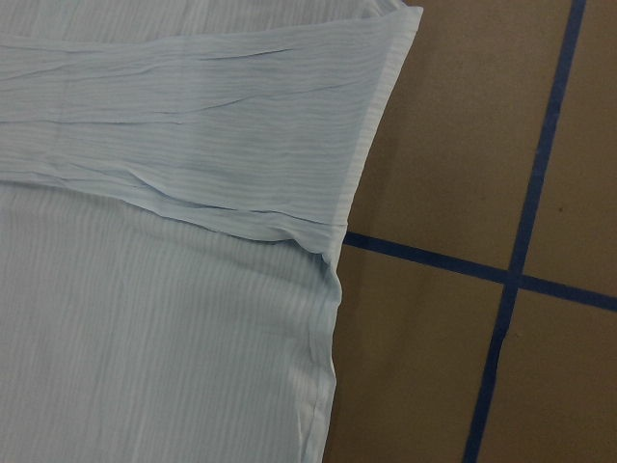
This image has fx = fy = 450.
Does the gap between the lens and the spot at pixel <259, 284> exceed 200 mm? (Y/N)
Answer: Y
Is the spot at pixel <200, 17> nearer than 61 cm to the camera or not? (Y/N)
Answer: Y
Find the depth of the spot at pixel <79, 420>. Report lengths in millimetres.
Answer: The camera is 324 mm from the spot at pixel <79, 420>.
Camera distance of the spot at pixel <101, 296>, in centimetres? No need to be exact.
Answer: Around 33 cm.
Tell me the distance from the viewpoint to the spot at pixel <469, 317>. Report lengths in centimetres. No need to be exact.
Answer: It's 32 cm away.
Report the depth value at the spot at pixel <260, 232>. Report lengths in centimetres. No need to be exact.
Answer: Approximately 32 cm.
